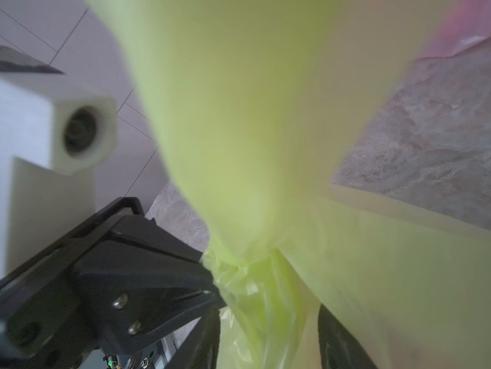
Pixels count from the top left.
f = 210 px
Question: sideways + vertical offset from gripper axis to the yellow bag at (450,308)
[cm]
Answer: Right by 17.9 centimeters / down by 9.9 centimeters.

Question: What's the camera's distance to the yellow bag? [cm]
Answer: 20.4 centimeters.

